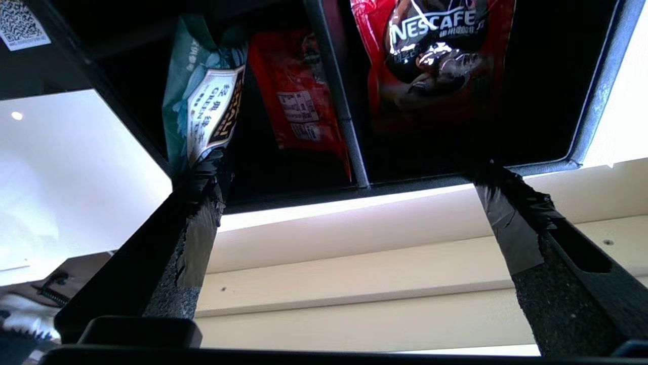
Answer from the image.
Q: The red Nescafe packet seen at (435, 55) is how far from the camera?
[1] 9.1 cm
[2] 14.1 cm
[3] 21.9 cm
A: [2]
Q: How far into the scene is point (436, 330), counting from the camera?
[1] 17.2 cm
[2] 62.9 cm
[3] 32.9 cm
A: [3]
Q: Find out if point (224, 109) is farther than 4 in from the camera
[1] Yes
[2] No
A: [1]
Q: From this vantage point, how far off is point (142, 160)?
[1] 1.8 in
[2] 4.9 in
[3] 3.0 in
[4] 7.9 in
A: [4]
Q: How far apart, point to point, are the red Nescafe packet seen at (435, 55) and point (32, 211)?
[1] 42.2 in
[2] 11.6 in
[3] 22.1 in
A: [2]
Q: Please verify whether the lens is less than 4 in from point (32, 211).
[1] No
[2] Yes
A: [1]
